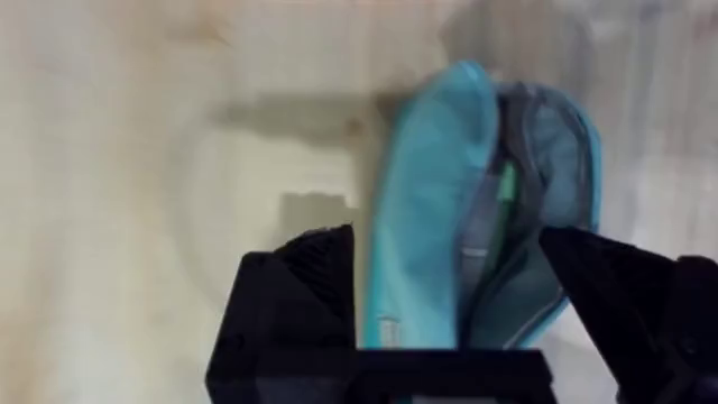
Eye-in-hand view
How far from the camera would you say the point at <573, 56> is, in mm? 291
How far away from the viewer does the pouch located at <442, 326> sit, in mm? 235
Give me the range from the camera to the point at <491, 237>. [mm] 272
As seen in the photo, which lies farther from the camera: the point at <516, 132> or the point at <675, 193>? point at <675, 193>
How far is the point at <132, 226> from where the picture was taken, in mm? 300
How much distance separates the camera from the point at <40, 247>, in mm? 302
